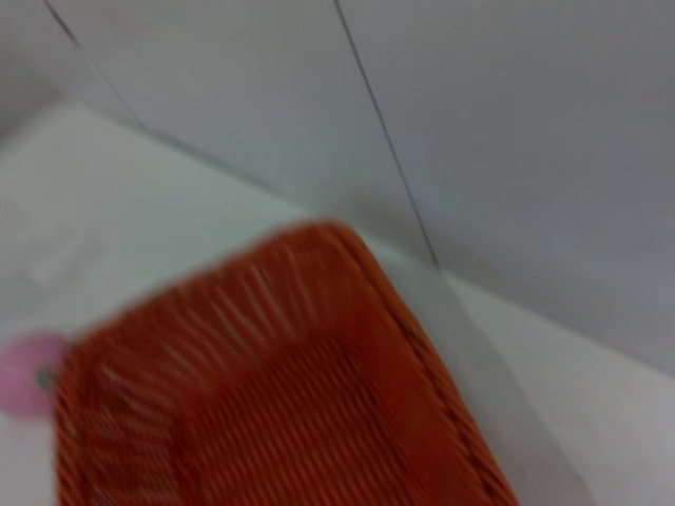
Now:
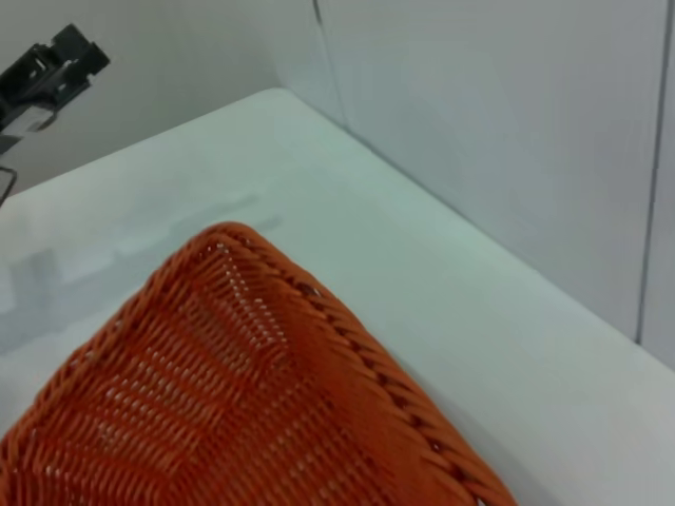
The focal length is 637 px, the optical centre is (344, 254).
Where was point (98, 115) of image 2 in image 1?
out of view
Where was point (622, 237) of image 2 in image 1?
[392, 193]
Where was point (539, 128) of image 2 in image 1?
[293, 115]
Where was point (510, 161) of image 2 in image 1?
[286, 144]
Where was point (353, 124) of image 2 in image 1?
[148, 124]
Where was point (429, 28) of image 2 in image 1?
[167, 38]
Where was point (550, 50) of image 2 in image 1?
[269, 51]
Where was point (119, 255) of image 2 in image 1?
out of view
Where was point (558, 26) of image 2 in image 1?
[265, 32]
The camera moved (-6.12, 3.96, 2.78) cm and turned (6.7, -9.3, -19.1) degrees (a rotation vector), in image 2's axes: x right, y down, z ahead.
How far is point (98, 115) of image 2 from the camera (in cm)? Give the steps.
Same point in image 1: out of view, so can't triangulate
Estimated depth ~ 90.6 cm
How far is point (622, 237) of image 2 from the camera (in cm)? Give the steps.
Same point in image 1: (392, 193)
Lens distortion: small
With the camera's turn undone = (392, 193) rotated by (-6.7, 9.3, 19.1) degrees = (502, 303)
Shift in x = 502 - 622 = -120 px
Pixels from centre = 502 - 344 = 158 px
Depth = (focal length * move right - pixels from centre * move ahead) / shift = (637 * (-6.12) - 158 * 2.78) / (-120) = (-3898.44 - 439.24) / (-120) = -4337.68 / (-120) = 36.1 cm
